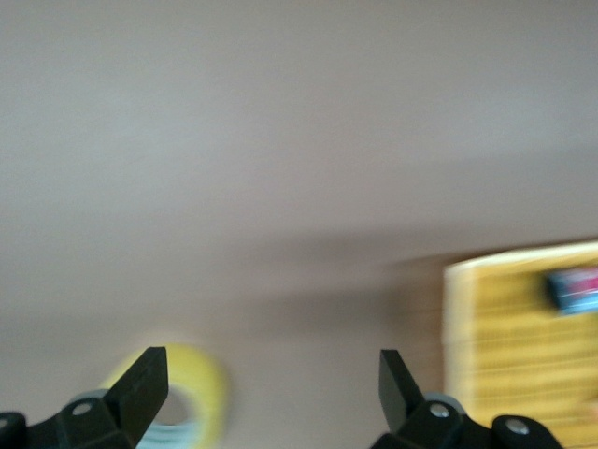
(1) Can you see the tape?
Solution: Yes
